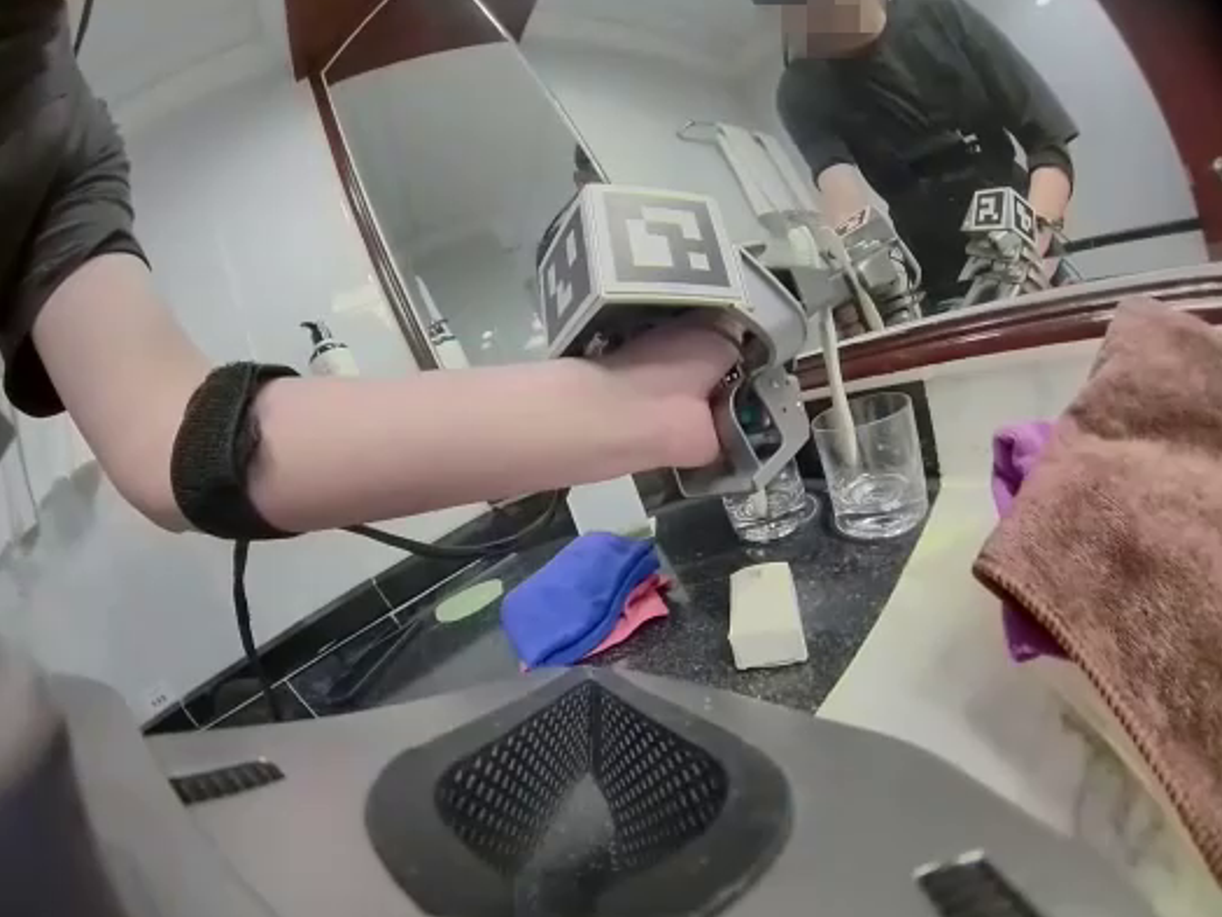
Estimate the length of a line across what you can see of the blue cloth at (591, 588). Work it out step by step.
True size ≈ 15.2 cm
Opposite edges: (516, 650), (650, 540)
Size in pixels = sqrt((650 - 516)^2 + (650 - 540)^2) = 173 px
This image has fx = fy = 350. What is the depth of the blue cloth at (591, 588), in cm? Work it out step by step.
Depth = focal length * true size / size in pixels = 350 * 15.2 / 173 = 30.8 cm
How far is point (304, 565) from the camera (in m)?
0.455
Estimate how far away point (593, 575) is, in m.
0.329
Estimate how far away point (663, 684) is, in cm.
9.5
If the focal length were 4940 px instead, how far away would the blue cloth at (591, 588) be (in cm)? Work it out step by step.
Depth = focal length * true size / size in pixels = 4940 * 15.2 / 173 = 434.0 cm
